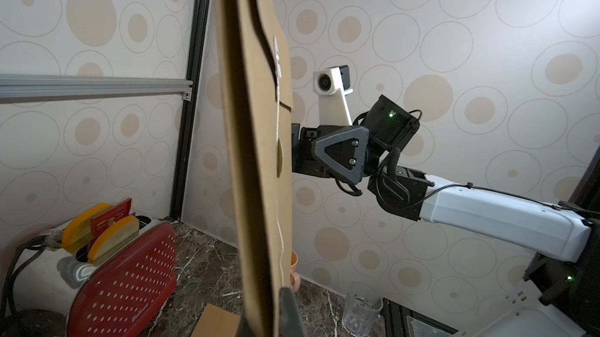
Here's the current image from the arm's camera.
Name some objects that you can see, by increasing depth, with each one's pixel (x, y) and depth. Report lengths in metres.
1. yellow toy bread slice: [79, 229], 0.454 m
2. yellow toy bread slice: [128, 225], 0.483 m

